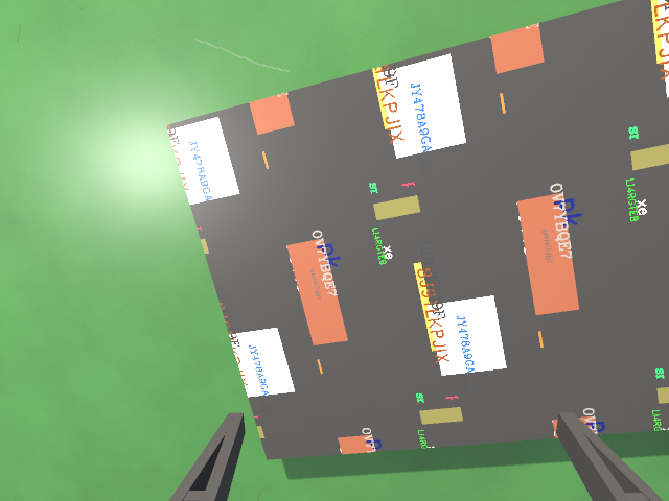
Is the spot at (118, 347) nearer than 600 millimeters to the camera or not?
yes
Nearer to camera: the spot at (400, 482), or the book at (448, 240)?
the book at (448, 240)
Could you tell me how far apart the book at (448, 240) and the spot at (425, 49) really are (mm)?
78 millimeters
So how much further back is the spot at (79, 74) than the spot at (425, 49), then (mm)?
34 millimeters
